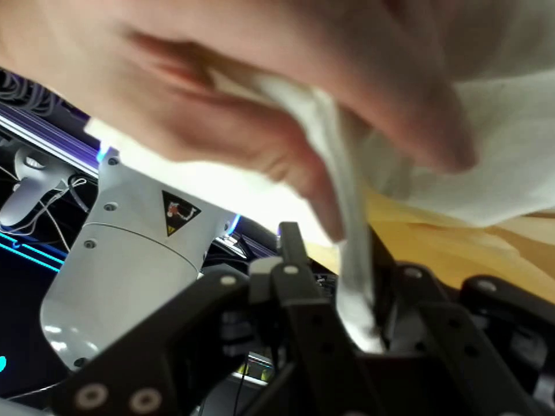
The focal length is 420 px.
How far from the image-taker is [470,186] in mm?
181

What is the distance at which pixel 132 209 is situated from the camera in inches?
13.74

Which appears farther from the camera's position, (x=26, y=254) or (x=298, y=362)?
(x=26, y=254)

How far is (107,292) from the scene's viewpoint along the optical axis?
32.7 centimetres

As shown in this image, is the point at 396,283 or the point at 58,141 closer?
the point at 396,283

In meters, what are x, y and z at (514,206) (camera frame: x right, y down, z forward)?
(0.099, -0.001, 0.184)

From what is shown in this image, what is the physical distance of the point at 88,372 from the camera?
0.083 m

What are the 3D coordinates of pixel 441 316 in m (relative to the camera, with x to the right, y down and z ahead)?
(0.039, 0.026, 0.103)

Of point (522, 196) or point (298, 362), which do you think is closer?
point (298, 362)

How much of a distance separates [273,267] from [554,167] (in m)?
0.119

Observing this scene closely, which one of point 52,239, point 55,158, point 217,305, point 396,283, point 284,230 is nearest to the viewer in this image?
point 217,305

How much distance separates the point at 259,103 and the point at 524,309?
0.100 metres

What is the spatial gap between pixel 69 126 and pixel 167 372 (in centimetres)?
52.8

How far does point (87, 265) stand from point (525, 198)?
30.1 centimetres

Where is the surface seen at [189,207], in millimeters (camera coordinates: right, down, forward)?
(-77, -1, 365)

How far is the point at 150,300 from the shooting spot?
33.8cm

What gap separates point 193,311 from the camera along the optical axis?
104mm

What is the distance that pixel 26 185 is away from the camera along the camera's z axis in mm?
636

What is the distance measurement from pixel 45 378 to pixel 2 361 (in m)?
0.087

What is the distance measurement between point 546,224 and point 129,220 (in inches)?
11.14

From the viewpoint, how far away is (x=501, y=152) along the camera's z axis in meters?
0.169

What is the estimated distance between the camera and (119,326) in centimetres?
32.5

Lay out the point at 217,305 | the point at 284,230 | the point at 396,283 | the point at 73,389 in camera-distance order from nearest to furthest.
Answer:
1. the point at 73,389
2. the point at 217,305
3. the point at 396,283
4. the point at 284,230
